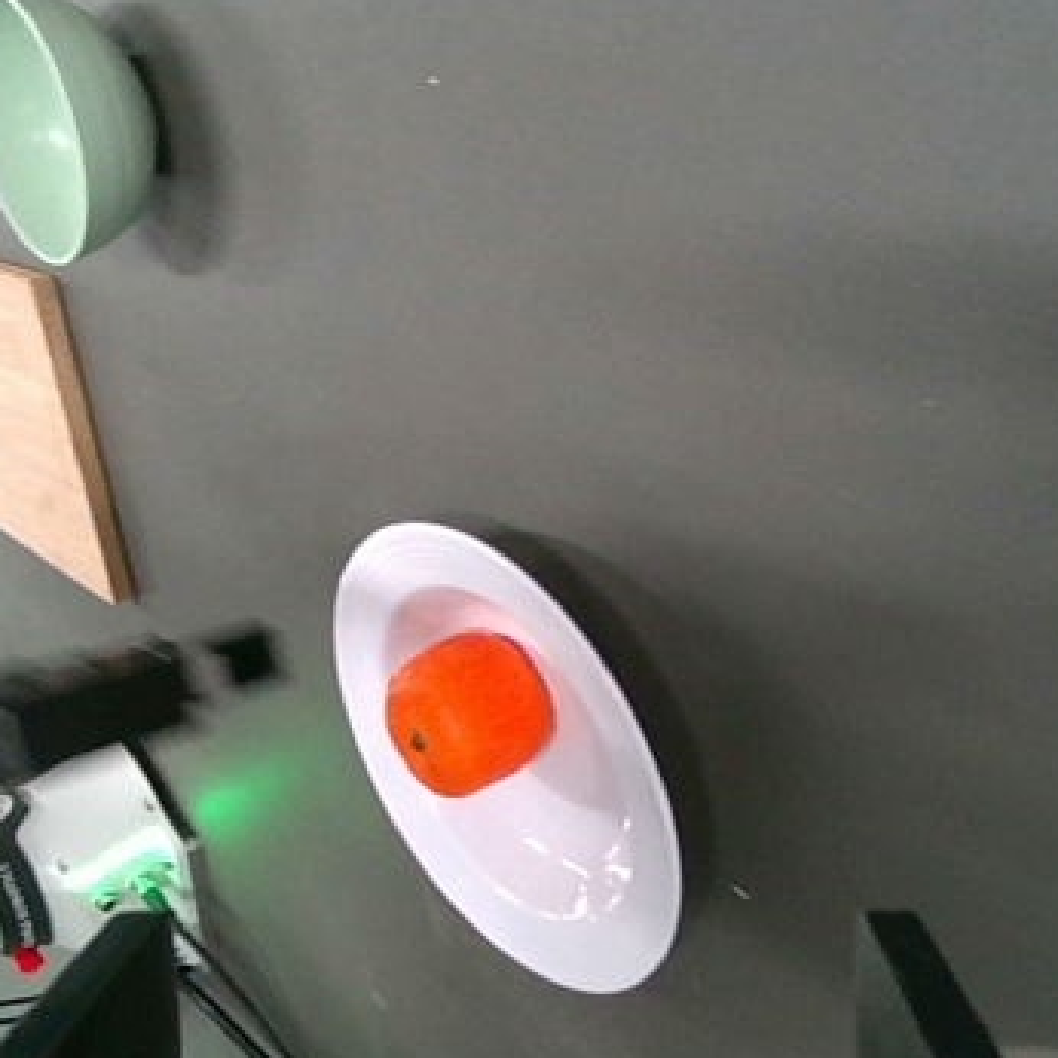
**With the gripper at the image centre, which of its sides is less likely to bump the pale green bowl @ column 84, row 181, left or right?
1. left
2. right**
2

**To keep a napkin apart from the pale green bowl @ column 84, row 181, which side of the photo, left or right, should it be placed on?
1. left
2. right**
2

